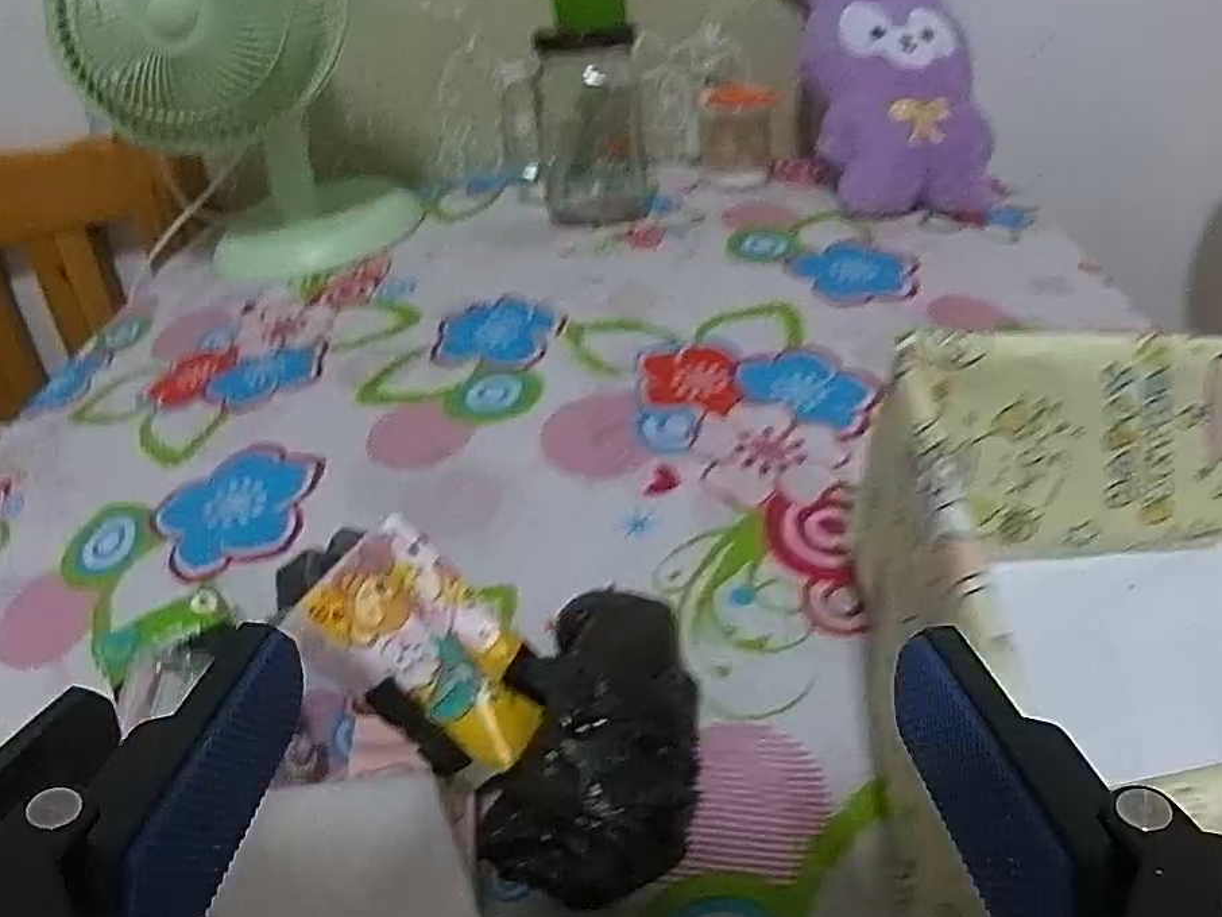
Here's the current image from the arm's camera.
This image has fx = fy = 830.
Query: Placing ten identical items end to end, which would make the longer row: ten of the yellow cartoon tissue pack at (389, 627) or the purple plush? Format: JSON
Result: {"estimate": "the purple plush"}
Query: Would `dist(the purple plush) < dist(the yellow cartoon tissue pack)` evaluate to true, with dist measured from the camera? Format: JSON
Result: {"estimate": "no"}
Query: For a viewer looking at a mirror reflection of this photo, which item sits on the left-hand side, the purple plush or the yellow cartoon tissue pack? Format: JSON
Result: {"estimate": "the purple plush"}
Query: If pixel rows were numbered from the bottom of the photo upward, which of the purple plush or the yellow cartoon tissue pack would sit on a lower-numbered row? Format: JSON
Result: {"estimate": "the yellow cartoon tissue pack"}
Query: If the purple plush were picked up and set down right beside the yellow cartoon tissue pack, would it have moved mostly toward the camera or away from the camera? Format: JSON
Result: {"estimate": "toward the camera"}
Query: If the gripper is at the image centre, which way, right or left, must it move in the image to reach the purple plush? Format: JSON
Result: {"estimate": "right"}
